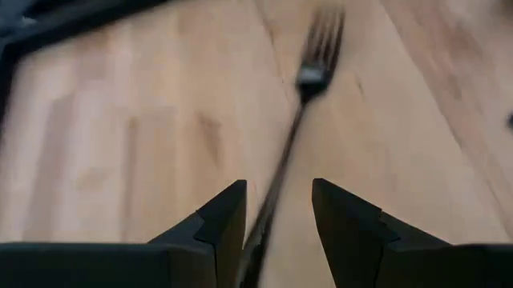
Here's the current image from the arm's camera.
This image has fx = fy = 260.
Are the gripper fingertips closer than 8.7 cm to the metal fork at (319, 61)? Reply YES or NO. NO
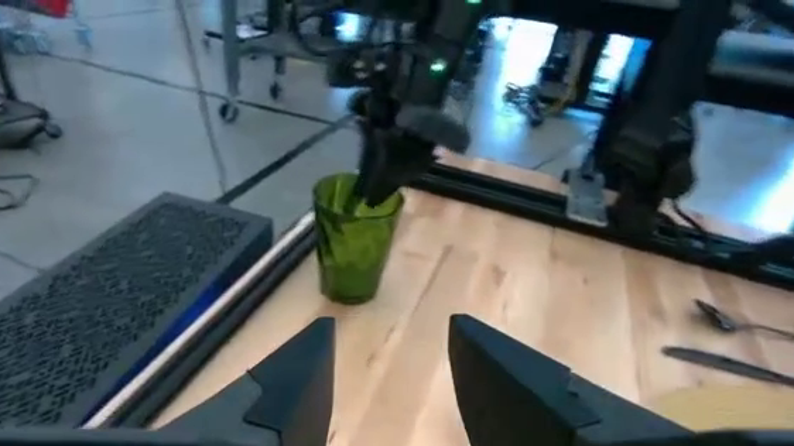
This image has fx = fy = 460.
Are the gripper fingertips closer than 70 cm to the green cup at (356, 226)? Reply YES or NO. YES
